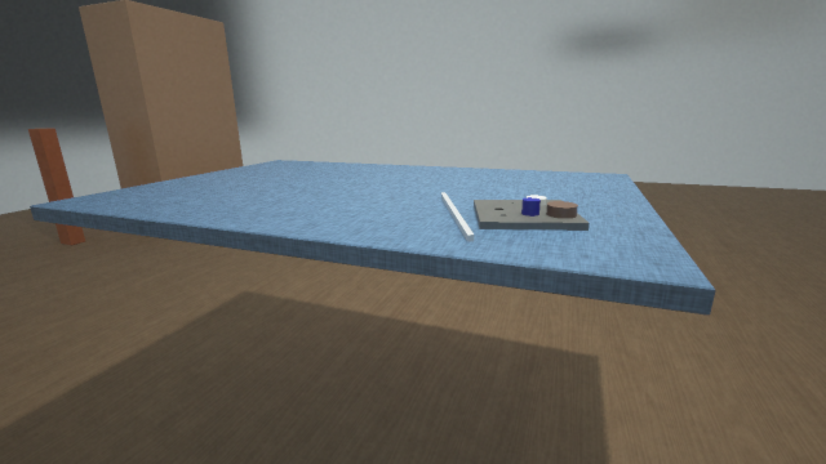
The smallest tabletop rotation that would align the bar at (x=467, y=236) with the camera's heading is 3°.
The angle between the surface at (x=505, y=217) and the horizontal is 2°.
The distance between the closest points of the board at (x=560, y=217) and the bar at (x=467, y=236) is 2 cm.
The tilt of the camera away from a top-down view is 73°.
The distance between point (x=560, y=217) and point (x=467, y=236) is 16 cm.
